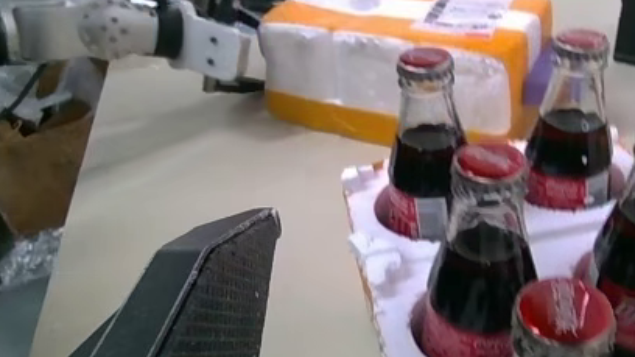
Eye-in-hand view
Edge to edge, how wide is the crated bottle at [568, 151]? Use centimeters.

The true width of the crated bottle at [568, 151] is 4 centimeters.

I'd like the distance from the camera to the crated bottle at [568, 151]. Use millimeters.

Relative to the camera, the crated bottle at [568, 151] sits at a depth of 333 millimeters.

